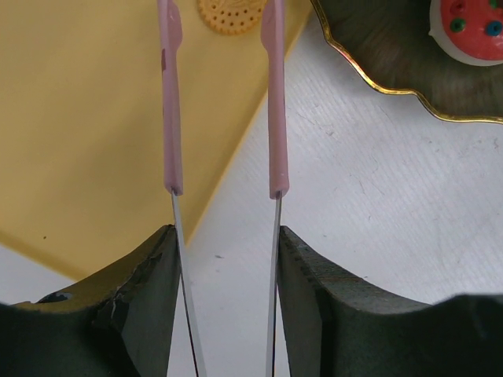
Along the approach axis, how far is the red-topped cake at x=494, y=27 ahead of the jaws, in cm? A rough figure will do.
The fingertips would draw level with the red-topped cake at x=494, y=27 after a forward move of 12 centimetres.

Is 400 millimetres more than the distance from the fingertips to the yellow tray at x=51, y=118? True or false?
true

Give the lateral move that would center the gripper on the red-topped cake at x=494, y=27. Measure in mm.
In the left-right direction, the red-topped cake at x=494, y=27 is displaced from the claw by 153 millimetres right.

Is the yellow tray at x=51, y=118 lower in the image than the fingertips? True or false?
False.

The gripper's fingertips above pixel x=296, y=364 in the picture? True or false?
True.

